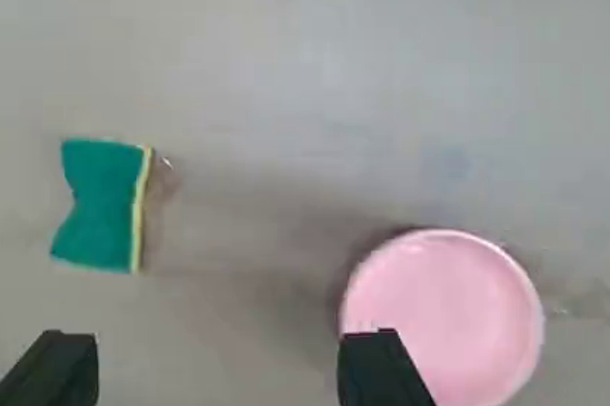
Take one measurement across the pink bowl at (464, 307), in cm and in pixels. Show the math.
Real size ≈ 13.2 cm
Edge pixels: (372, 253), (531, 373)
Apparent size = √((531 − 372)² + (373 − 253)²) = 199 px
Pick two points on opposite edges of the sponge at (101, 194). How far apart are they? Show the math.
Real size ≈ 10.6 cm
Edge pixels: (94, 267), (107, 141)
Apparent size = √((107 − 94)² + (267 − 141)²) = 127 px
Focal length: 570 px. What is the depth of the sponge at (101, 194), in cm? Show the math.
Depth = focal length × real size / apparent size = 570 × 10.6 / 127 = 47.6 cm
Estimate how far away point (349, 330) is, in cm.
42.9
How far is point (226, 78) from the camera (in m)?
0.46
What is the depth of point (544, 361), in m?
0.44
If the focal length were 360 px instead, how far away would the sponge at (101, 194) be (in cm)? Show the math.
Depth = focal length × real size / apparent size = 360 × 10.6 / 127 = 30.0 cm
